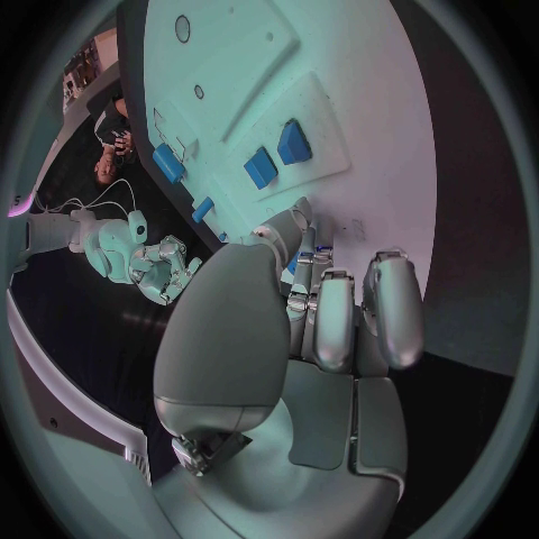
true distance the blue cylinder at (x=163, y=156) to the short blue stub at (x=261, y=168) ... 222 millimetres
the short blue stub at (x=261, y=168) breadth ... 20 millimetres
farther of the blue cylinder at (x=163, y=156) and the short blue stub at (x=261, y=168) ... The blue cylinder
